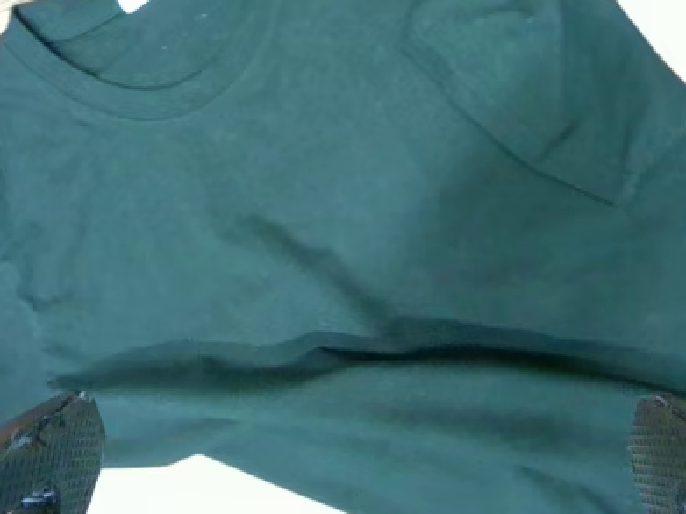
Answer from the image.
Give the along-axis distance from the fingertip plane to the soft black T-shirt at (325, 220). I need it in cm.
25.7 centimeters
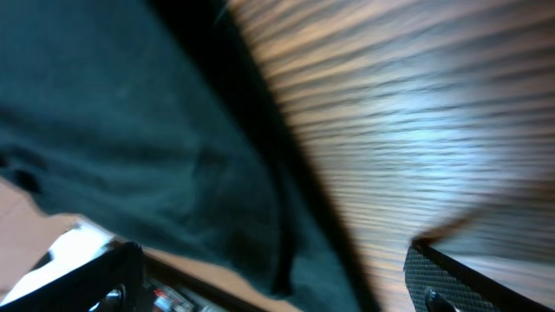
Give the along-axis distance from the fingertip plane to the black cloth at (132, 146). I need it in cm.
5.5 centimeters
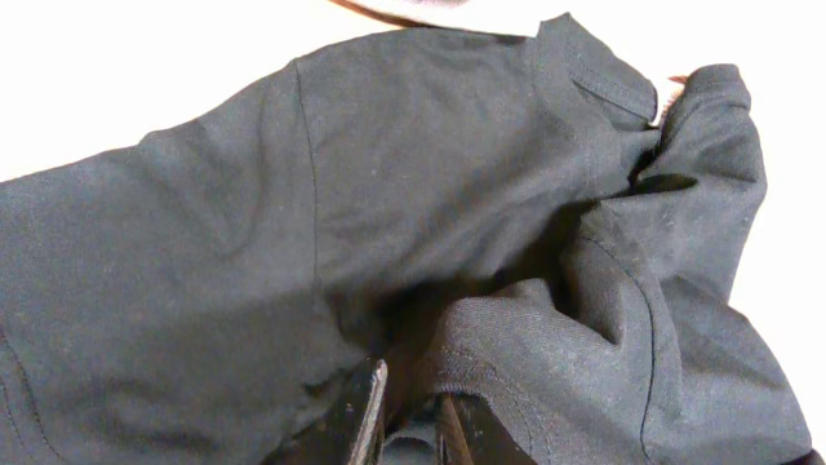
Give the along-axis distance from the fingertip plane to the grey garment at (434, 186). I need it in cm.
13.9 centimeters
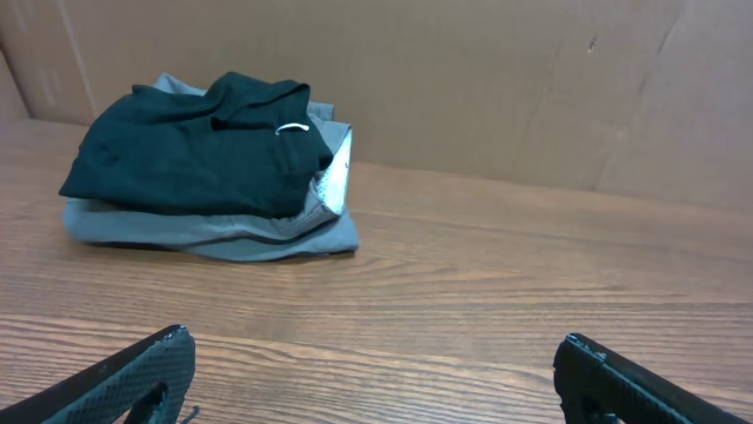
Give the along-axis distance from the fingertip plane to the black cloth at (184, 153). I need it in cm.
26.6 centimeters
